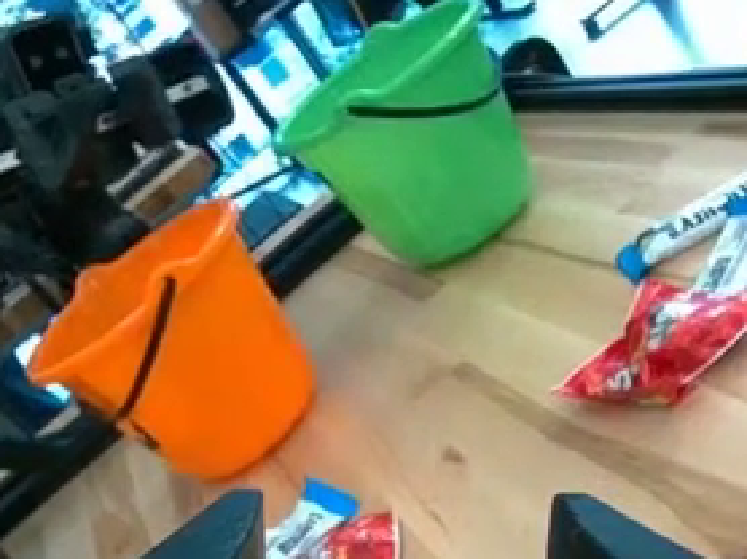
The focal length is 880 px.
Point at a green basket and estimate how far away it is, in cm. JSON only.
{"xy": [399, 130], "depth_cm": 52.7}
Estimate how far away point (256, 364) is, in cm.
53.4
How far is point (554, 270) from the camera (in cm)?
52.0
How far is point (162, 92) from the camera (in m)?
0.55
